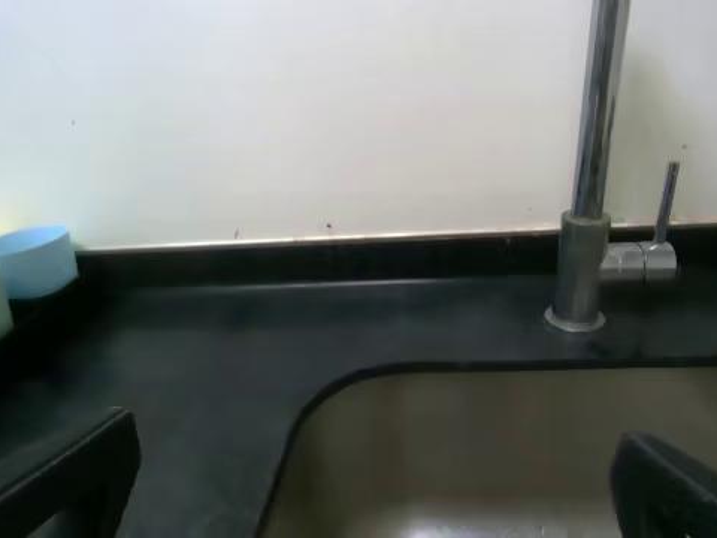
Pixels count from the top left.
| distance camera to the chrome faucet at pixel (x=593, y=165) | 36.7 centimeters |
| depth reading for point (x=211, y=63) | 45.6 centimeters |
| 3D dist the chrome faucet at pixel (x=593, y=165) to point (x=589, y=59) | 7.6 centimeters |
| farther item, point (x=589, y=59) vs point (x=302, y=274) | point (x=302, y=274) |
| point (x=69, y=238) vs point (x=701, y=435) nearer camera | point (x=701, y=435) |
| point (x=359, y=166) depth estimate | 48.4 centimeters |
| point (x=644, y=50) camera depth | 42.5 centimeters |
